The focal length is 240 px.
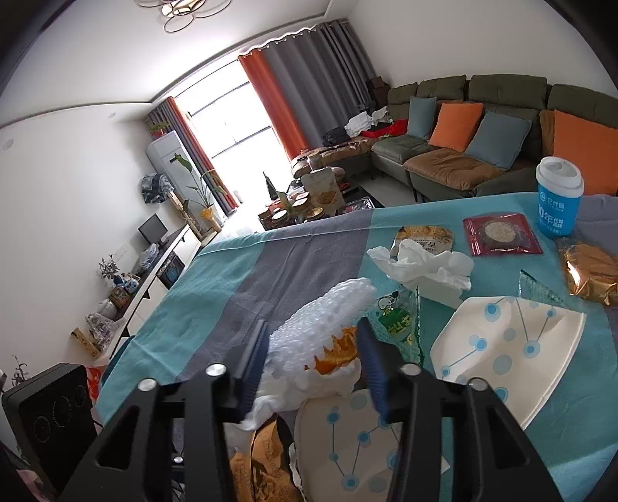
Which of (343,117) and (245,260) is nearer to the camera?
(245,260)

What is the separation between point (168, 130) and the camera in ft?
8.682

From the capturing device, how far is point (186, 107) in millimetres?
2767

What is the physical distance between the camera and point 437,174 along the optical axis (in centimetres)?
104.3

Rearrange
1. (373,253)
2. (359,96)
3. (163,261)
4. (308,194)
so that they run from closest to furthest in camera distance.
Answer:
(373,253) < (308,194) < (163,261) < (359,96)

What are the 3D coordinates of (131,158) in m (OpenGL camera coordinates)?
(-2.426, 1.486, -2.287)

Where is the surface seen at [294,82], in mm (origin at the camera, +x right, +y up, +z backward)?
(-232, 2638, -2620)

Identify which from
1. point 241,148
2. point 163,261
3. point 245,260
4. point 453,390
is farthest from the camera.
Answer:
point 241,148

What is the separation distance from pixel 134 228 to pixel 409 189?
286.8 cm

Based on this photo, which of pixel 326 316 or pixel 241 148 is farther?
pixel 241 148

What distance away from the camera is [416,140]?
1568 millimetres

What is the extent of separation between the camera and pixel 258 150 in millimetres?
3366

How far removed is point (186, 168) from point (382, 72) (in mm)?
3044

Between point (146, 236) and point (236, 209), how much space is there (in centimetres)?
162.6

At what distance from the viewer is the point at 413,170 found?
126.8 centimetres

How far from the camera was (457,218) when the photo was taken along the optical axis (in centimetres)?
22.1

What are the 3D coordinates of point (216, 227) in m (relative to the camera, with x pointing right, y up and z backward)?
(-1.323, 0.569, -3.140)

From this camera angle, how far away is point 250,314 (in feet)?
0.828

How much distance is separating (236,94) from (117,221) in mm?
2505

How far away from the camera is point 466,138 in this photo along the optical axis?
1070mm

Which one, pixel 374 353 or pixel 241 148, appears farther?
pixel 241 148

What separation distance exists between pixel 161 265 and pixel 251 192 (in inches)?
85.55

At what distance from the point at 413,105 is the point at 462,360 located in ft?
7.090
